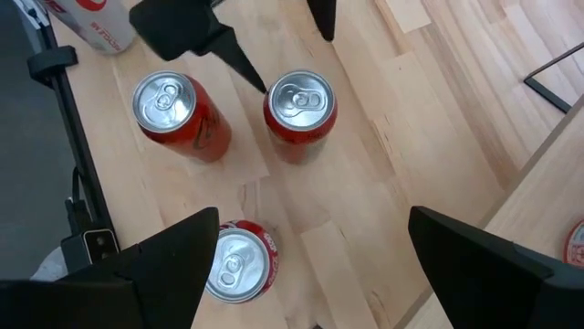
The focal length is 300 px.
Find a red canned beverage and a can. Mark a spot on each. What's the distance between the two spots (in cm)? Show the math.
Red canned beverage: pixel (246, 261), depth ≈ 22.2 cm
Can: pixel (181, 120), depth ≈ 24.2 cm
Offset in the image plane ≈ 12.3 cm
Depth offset = 24.2 - 22.2 = 2.0 cm
Straight-line distance = sqrt(offset in the image plane^2 + depth offset^2) = sqrt(12.3^2 + 2.0^2) = 12.5 cm
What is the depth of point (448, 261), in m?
0.084
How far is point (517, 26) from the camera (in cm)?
38.5
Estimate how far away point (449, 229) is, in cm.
8.4
